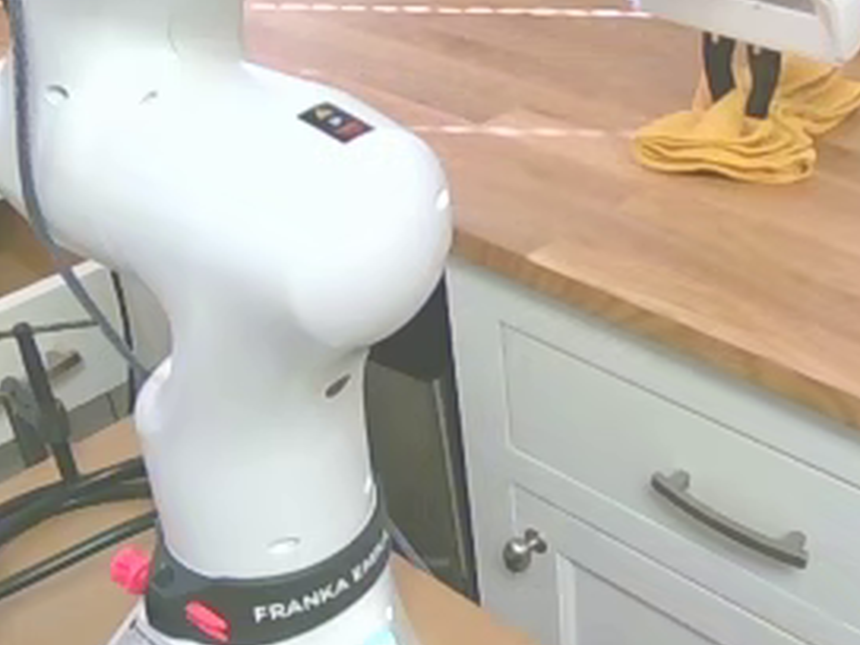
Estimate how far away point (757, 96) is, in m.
1.02
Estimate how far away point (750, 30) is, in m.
0.98
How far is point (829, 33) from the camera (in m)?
0.94
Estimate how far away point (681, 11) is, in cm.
100.6
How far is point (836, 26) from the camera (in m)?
0.93
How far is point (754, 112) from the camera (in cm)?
103.8
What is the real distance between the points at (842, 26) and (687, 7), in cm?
13.8
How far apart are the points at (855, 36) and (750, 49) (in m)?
0.09
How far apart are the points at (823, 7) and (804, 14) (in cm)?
2.1
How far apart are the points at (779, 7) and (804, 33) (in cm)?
2.7
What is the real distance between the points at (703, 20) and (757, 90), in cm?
7.3
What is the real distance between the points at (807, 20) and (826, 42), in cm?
2.2
